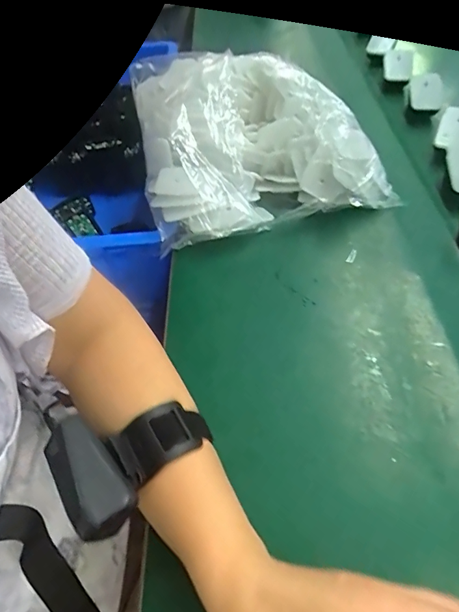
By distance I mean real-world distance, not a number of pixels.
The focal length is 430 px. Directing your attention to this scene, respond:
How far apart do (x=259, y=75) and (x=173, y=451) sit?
0.441 meters

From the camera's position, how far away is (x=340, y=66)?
0.756 metres

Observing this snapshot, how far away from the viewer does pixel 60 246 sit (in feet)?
0.909

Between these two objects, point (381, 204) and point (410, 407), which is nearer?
point (410, 407)

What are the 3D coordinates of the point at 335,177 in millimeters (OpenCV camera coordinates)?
(109, -133, 446)

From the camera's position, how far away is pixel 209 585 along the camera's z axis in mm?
229

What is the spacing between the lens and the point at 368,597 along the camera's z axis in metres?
0.206

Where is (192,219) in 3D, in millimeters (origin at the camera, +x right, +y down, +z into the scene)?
(-38, -90, 449)

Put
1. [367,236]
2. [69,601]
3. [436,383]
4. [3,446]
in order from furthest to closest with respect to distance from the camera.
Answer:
1. [367,236]
2. [436,383]
3. [69,601]
4. [3,446]

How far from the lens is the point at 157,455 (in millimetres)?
258

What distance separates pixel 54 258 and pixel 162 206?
0.211m

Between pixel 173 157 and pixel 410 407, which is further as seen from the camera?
pixel 173 157

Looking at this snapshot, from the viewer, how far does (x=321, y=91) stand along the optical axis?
0.458 meters

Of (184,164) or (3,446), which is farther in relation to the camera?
(184,164)

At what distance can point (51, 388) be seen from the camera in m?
0.330

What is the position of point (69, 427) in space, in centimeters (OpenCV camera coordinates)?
(-9.6, 7.3, 25.8)

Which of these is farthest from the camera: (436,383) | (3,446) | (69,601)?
(436,383)

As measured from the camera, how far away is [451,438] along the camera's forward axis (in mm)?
313

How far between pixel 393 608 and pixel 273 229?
0.364 m

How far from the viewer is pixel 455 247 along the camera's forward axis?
433mm

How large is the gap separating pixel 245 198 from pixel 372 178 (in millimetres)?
137

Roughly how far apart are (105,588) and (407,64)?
72.9 cm

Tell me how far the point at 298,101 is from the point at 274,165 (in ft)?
0.229
